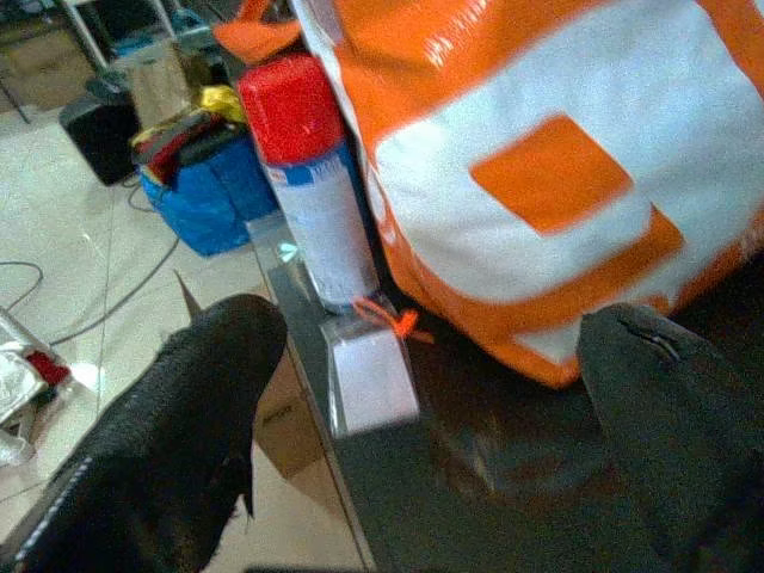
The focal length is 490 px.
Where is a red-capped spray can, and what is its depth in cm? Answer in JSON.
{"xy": [288, 98], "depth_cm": 28.8}
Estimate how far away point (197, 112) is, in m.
1.308
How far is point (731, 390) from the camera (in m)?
0.066
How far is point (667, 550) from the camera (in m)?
0.070
